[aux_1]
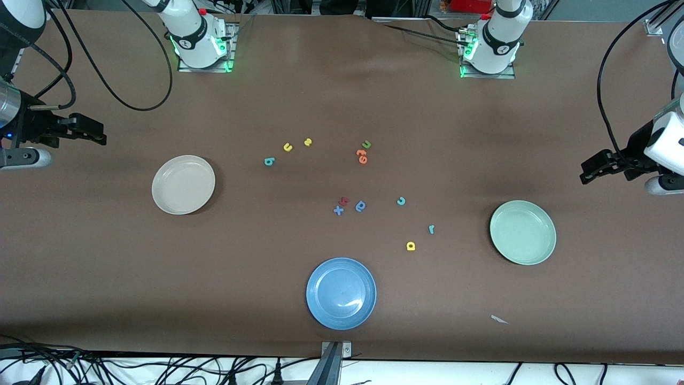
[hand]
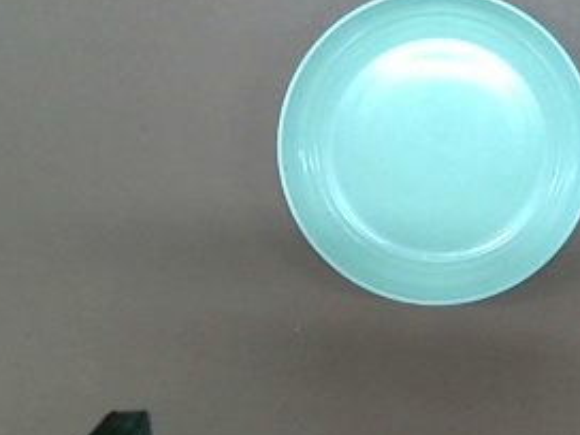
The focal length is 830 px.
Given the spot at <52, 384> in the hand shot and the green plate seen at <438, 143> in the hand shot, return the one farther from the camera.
the spot at <52, 384> in the hand shot
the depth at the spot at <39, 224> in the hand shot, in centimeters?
58.5 cm
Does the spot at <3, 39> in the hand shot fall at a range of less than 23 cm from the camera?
no
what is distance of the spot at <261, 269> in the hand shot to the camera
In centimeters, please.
56.1 cm
